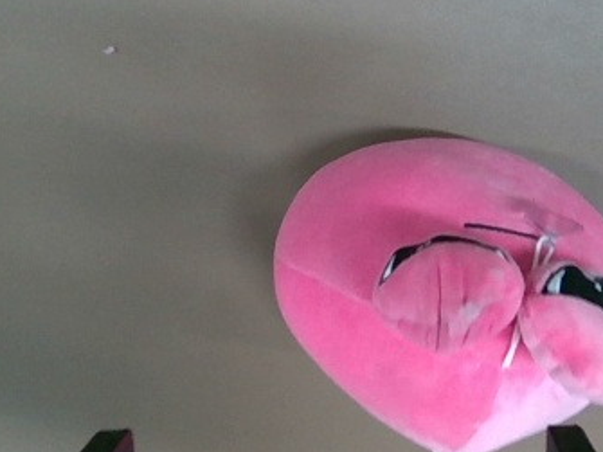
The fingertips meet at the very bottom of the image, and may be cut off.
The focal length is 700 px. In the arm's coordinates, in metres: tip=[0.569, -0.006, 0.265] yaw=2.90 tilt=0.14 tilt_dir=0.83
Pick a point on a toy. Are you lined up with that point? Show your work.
Toy: pixel (452, 283)
Going straight down, the gripper lands at: (374, 280)
Offset right in the picture ~ 0.029 m
Offset up in the picture ~ 0.005 m
Picture right, in the arm's axes = (cos(yaw), sin(yaw)) = (cos(2.90), sin(2.90)) = (-0.971, 0.239)
Picture up, in the arm's axes = (-sin(yaw), cos(yaw)) = (-0.239, -0.971)
Move = offset right * picture right + offset up * picture up = 0.029 * (-0.971, 0.239) + 0.005 * (-0.239, -0.971) = (-0.029, 0.002) m
New position = tip + move = (0.569, -0.006) + (-0.029, 0.002) = (0.540, -0.004) m
Length of the move = sqrt((-0.029)**2 + 0.002**2) = 0.029 m
Lined up (within 0.02 m)? 0.029 >= 0.02, so no
